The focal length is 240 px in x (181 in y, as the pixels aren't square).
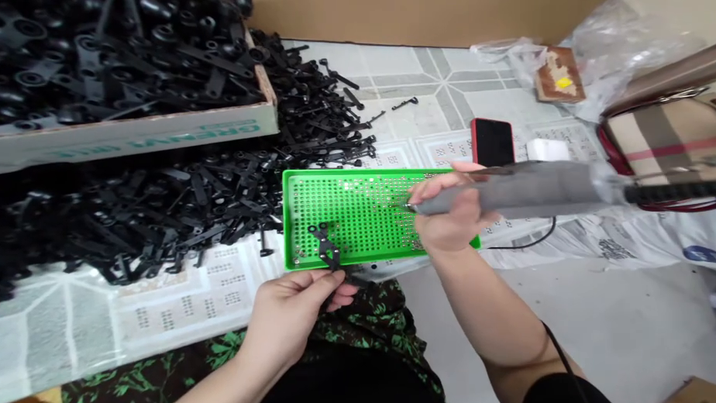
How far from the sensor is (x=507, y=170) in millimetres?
161

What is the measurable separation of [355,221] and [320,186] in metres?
0.07

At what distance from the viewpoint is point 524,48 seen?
386 millimetres

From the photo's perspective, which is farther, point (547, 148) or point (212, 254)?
point (547, 148)

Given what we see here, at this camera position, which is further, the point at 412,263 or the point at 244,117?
the point at 412,263

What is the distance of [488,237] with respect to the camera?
36.6 cm

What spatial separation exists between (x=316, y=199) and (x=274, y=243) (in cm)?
8.5

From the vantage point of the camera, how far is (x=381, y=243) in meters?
0.32

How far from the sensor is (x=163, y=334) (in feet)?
0.94

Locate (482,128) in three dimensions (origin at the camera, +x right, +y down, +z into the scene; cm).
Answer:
(22.6, -17.5, 40.3)

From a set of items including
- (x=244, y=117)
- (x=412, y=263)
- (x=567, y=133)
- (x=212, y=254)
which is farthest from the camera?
(x=567, y=133)

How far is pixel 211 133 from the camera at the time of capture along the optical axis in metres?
0.18

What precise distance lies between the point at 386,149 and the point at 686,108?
0.50 meters

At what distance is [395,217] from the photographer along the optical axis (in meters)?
0.33

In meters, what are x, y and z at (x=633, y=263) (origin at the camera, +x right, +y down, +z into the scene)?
(0.774, 0.229, 0.643)

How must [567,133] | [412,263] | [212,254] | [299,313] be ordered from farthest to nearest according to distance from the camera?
[567,133] → [412,263] → [212,254] → [299,313]

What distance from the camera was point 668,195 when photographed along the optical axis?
10.6cm

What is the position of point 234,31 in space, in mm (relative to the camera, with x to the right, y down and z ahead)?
(-80, -147, 148)

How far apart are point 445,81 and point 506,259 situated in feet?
3.31

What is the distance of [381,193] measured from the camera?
1.088 feet

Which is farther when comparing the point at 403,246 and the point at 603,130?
the point at 603,130

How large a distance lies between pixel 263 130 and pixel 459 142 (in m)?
0.31

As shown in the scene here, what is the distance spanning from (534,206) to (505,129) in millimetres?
352
